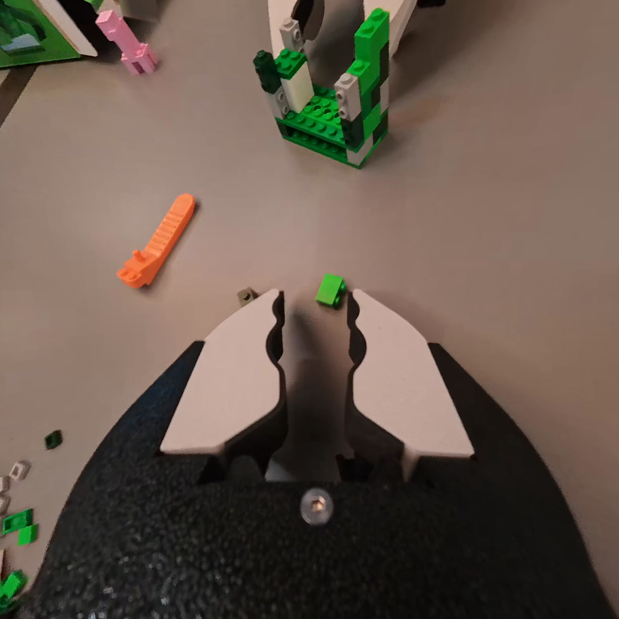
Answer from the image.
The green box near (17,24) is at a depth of 0.28 metres.
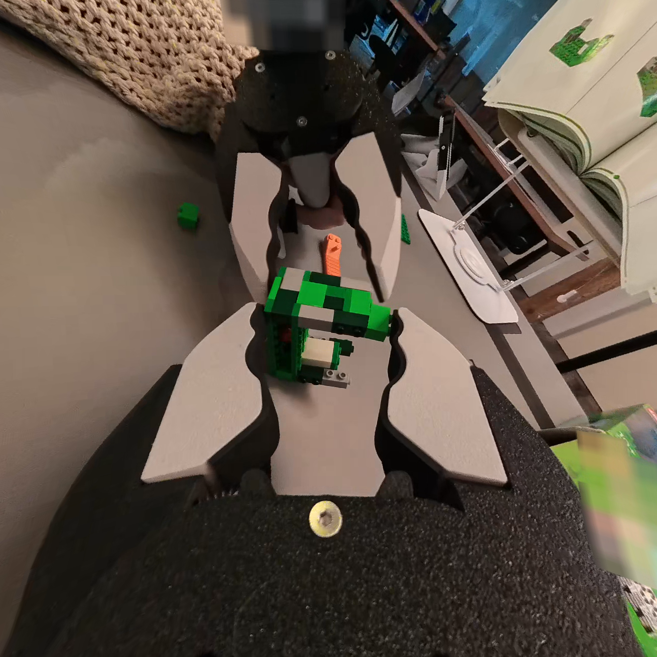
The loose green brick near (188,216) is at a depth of 0.19 metres.
